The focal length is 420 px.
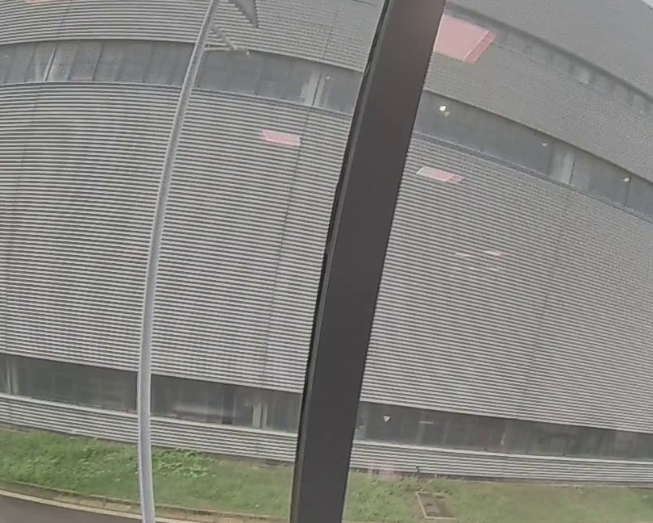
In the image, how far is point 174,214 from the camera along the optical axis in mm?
703

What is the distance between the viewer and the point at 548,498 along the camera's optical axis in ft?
2.250

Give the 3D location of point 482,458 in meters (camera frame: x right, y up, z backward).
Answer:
(0.286, -0.361, -0.688)

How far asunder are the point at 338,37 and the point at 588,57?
0.463 metres

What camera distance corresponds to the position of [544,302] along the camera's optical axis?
27.42 inches

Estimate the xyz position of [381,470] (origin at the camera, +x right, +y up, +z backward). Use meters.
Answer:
(0.088, -0.369, -0.684)

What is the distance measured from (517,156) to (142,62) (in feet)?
2.142

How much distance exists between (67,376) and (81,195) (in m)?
0.299

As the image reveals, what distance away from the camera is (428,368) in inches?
27.22

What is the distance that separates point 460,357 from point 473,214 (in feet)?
0.820

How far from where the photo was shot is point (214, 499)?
0.687 metres

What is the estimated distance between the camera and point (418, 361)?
27.22 inches

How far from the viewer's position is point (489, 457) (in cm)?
68.9

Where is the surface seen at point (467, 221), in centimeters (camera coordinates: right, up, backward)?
(23.3, 7.5, -69.8)

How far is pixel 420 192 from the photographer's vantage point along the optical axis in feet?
2.289

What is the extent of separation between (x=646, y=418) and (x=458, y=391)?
0.472m

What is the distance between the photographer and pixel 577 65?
0.709 meters

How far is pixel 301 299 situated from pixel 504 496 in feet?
1.810
